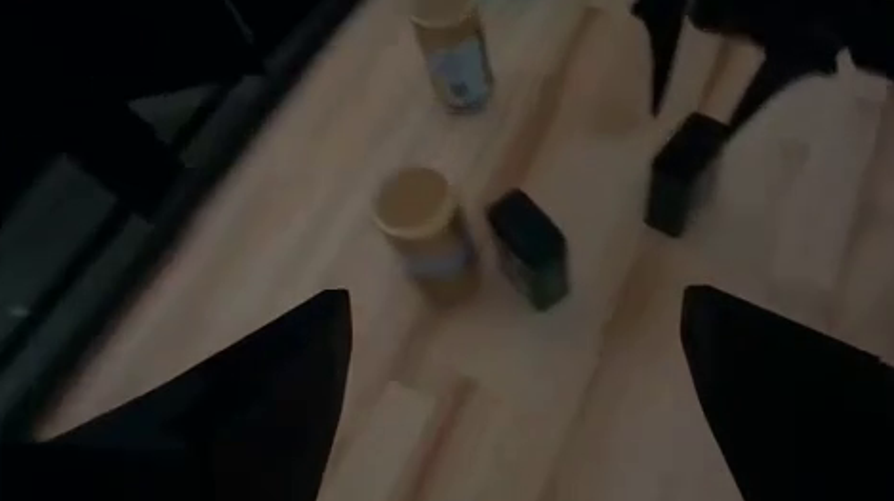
Query: Planning a pinch grasp: is the tan-lidded jar near (418, 214) narrower than the 0.9 in finger gap? Answer in JSON.
Result: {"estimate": false}
